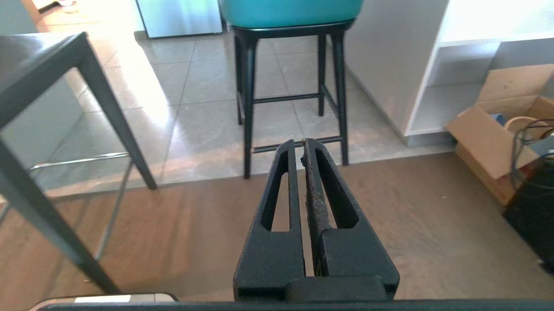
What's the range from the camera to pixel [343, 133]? approximately 102.4 cm
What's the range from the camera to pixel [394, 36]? approximately 106.6 cm
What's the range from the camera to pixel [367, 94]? approximately 152.2 cm
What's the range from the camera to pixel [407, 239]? approximately 86.7 cm
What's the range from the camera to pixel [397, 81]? approximately 108.8 cm
